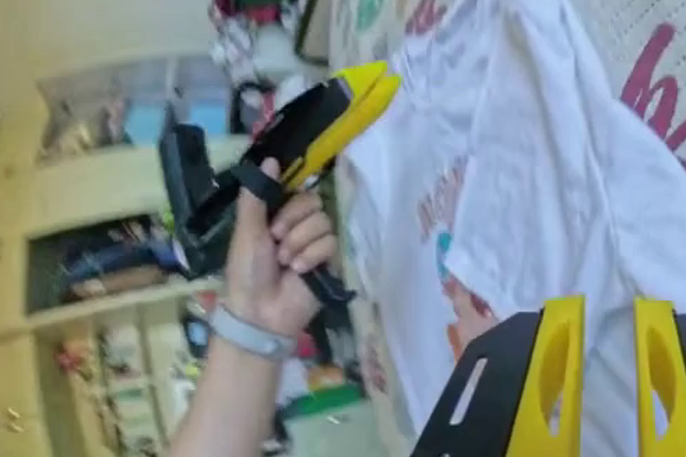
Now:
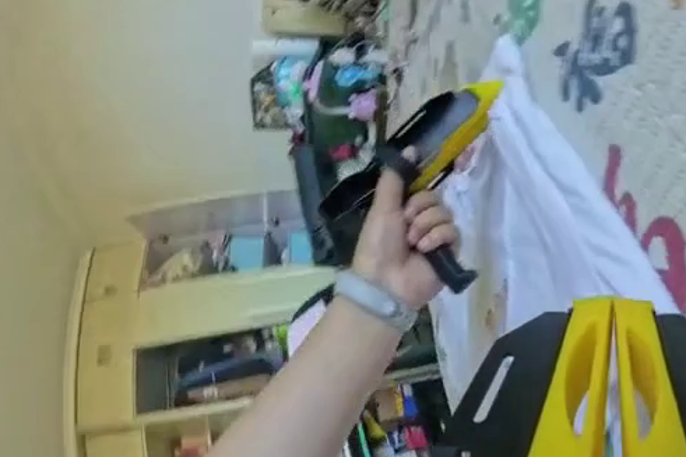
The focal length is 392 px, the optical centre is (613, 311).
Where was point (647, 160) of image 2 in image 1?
out of view
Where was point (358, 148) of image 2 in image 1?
[283, 12]
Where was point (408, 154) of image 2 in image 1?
moved
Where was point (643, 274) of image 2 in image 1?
[673, 164]
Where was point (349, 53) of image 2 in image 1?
out of view
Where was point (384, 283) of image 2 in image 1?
moved
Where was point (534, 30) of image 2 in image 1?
out of view
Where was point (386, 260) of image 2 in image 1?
moved
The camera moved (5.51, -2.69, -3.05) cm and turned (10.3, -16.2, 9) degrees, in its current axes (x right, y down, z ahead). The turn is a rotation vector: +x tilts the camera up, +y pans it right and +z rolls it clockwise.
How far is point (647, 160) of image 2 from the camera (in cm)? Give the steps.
Match in image 1: out of view, so can't triangulate
Estimated depth ≈ 19.2 cm
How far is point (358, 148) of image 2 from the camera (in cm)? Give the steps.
Match in image 1: (283, 12)
Lens distortion: too large to triangulate
Estimated depth ≈ 156.1 cm
